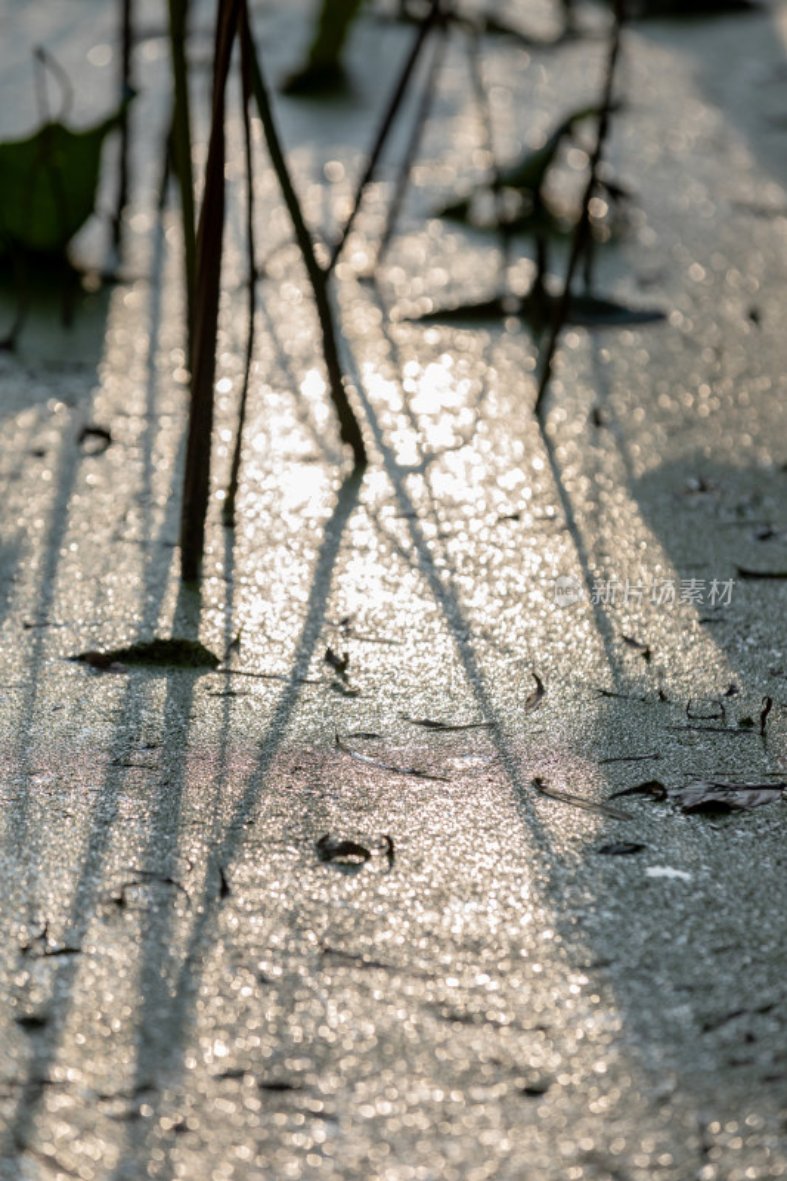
depth of the floating debris seen at (152, 656): 108 centimeters
the floating debris seen at (152, 656) length: 8 centimeters
the slender reed stalk seen at (253, 297) depth estimate: 114 centimeters
